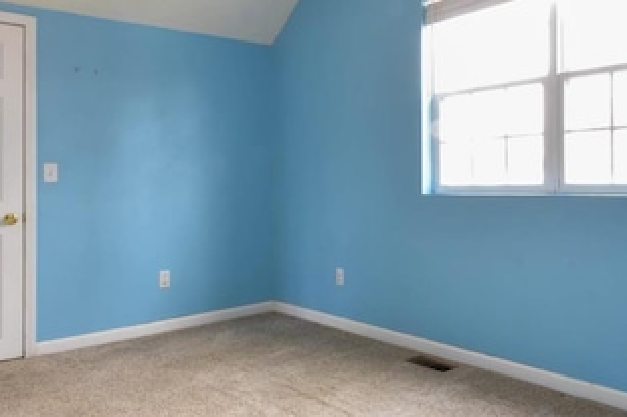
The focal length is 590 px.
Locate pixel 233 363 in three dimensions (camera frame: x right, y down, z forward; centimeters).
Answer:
(-45, 91, 361)

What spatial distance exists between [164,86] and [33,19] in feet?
2.97

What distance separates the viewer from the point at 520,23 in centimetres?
310

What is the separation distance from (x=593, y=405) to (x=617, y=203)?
0.96 m

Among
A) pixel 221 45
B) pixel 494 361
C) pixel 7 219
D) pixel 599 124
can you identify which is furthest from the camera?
pixel 221 45

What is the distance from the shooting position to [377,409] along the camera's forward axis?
279 cm

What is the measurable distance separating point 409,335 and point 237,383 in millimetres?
1143

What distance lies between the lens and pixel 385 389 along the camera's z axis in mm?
3055

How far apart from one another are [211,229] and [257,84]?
1233 mm

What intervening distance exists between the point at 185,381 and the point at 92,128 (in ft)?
6.08

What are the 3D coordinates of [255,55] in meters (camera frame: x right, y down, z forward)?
(-0.44, -1.24, 4.85)

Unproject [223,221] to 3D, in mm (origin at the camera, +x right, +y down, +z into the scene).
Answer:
(-677, 99, 4750)

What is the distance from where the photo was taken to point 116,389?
3.26 metres

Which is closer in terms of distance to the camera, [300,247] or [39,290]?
[39,290]

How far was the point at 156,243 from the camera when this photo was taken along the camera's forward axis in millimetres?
4440

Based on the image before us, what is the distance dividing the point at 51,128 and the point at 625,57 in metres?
3.41

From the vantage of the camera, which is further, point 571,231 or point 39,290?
point 39,290

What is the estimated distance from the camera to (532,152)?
3065 millimetres

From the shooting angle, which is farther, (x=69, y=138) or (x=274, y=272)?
(x=274, y=272)

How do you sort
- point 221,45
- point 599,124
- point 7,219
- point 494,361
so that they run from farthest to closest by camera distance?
1. point 221,45
2. point 7,219
3. point 494,361
4. point 599,124

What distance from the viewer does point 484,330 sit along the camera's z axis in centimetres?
328

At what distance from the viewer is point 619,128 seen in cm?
264

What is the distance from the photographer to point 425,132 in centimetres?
363
